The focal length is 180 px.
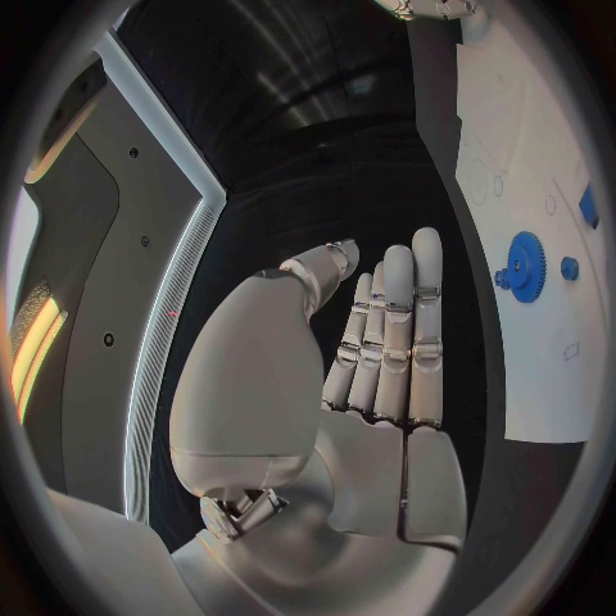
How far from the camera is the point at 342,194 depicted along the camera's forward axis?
951 millimetres

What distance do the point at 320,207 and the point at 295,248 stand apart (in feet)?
0.86

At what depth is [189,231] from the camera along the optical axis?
1.42 metres

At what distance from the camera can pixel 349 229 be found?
86.8 cm

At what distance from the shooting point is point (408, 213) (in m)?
0.75

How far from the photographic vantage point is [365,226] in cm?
83.4

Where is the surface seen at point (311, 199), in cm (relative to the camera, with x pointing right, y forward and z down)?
(0.5, 104.0, -56.8)

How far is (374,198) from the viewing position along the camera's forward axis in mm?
856

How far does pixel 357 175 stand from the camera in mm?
947

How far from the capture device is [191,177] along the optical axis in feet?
4.56

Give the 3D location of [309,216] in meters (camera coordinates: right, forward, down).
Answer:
(-0.003, 1.004, -0.454)

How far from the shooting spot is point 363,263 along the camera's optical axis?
0.78m

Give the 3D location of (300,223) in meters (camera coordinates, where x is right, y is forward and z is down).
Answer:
(-0.058, 1.016, -0.419)

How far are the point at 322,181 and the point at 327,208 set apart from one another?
0.22 metres
